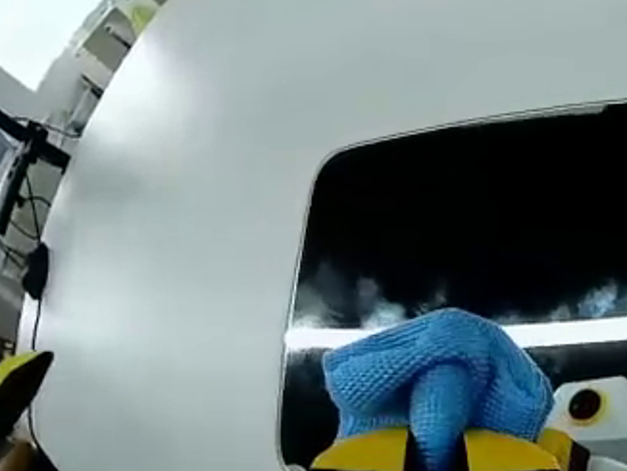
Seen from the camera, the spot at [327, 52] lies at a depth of 27 cm.
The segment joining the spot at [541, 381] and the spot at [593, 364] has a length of 2 cm.
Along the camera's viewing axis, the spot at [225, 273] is 24 cm out.
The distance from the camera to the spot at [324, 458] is 9 cm.
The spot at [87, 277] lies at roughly 38 cm from the camera.
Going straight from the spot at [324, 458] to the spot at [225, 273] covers 16 cm.
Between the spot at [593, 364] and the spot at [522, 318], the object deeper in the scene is the spot at [522, 318].
